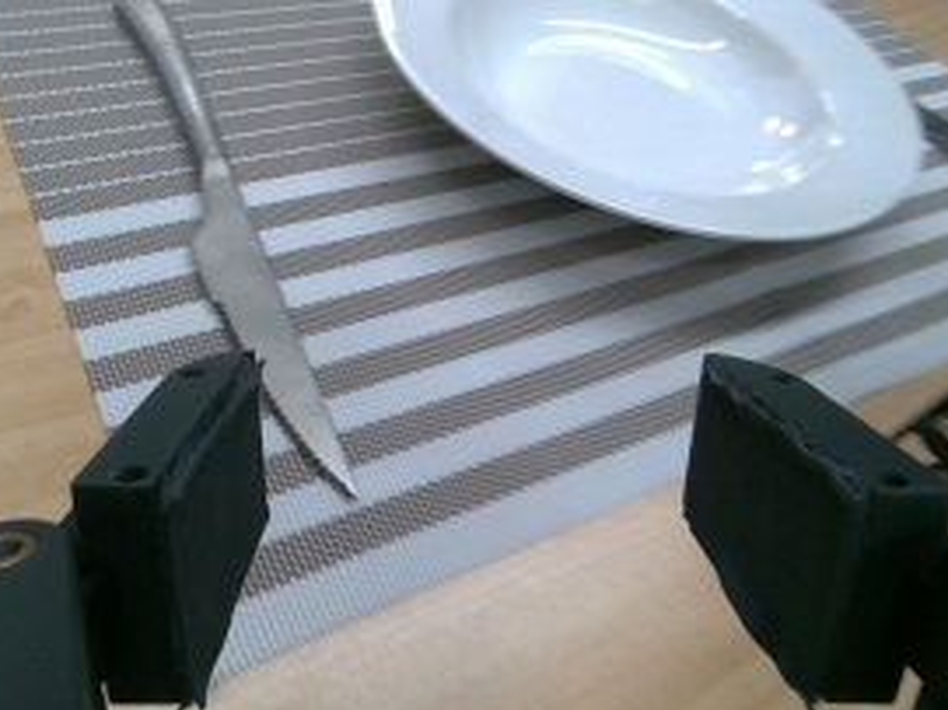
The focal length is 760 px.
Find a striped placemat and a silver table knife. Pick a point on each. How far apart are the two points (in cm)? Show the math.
Striped placemat: at (529, 389), depth: about 22.6 cm
Silver table knife: at (232, 264), depth: about 23.1 cm
Offset across the image: about 9.8 cm
Depth offset = 23.1 - 22.6 = 0.5 cm
Total distance = sqrt(offset across the image^2 + depth offset^2) = sqrt(9.8^2 + 0.5^2) = 9.8 cm
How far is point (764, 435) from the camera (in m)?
0.091
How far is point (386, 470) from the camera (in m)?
0.202
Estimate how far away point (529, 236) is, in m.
0.265
